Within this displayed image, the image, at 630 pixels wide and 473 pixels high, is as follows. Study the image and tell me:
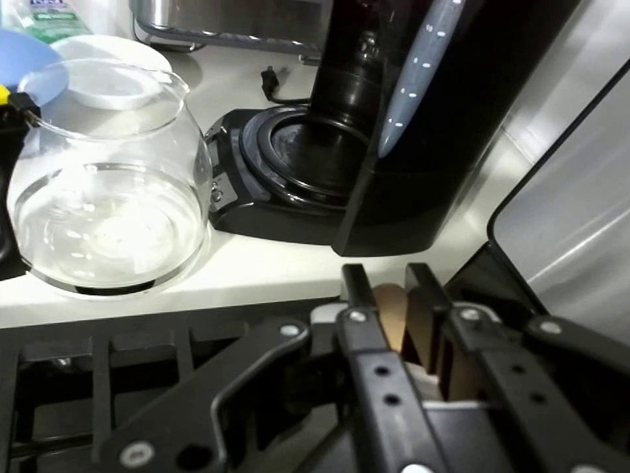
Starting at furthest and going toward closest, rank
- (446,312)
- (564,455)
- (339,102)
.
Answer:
(339,102), (446,312), (564,455)

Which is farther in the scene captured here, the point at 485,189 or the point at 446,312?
the point at 485,189

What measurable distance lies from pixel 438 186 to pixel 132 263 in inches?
10.31

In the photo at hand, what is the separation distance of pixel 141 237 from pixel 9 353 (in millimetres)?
142

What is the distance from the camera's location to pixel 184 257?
0.38 meters

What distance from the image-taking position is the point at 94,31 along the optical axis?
24.55 inches

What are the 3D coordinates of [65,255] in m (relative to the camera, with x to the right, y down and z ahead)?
(-0.183, 0.014, 0.348)

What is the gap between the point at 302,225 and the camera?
437 millimetres

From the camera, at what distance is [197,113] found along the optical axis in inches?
22.07

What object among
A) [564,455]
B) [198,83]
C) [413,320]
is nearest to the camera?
[564,455]

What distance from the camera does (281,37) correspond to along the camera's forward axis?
645mm

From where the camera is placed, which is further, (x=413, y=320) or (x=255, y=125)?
(x=255, y=125)

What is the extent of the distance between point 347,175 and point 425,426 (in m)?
0.39

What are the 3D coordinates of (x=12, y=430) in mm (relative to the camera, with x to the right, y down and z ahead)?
(-162, 104, 254)

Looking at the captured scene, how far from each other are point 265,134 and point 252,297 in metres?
0.17

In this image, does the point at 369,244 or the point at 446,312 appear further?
the point at 369,244

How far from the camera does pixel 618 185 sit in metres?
0.28

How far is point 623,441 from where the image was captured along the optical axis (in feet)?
0.34

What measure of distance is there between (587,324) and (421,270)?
19.3 cm

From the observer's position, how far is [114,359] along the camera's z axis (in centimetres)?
30.8

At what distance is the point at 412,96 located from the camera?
0.34m

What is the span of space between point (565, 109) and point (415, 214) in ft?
0.58

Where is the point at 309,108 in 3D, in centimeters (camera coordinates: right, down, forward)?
(-0.6, -13.9, 52.5)
